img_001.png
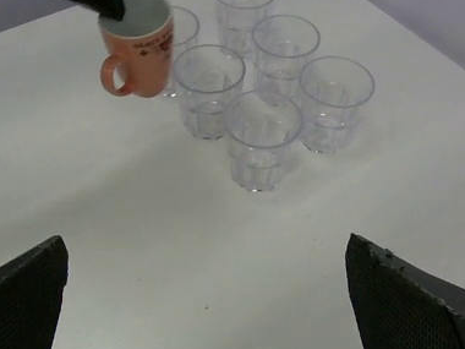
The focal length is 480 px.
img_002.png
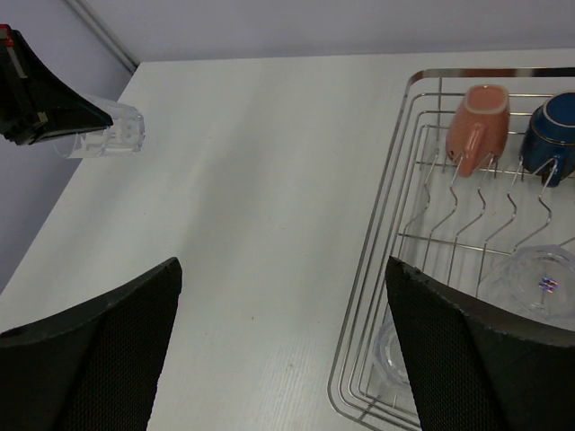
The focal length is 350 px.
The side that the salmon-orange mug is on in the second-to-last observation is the left.
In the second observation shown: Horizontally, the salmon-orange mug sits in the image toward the right.
